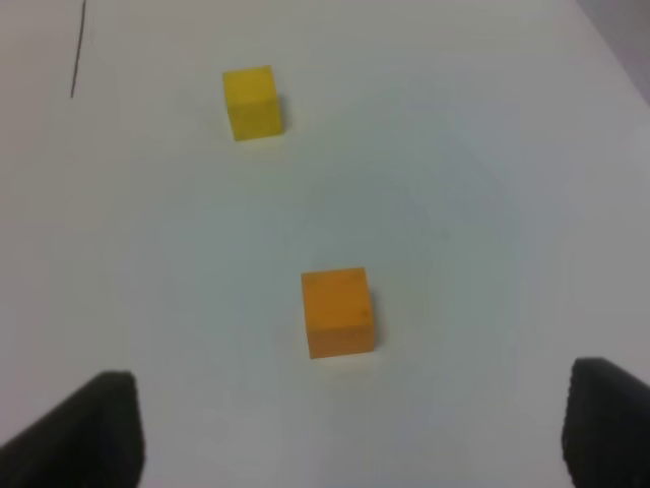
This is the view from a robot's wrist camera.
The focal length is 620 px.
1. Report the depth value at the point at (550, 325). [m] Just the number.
0.393
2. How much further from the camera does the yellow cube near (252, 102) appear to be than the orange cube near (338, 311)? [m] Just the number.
0.110
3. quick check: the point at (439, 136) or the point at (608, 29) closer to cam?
point at (439, 136)
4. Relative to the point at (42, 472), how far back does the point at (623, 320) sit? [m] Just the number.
0.312
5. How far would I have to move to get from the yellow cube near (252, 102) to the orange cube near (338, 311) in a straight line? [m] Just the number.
0.194
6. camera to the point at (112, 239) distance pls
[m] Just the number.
0.437
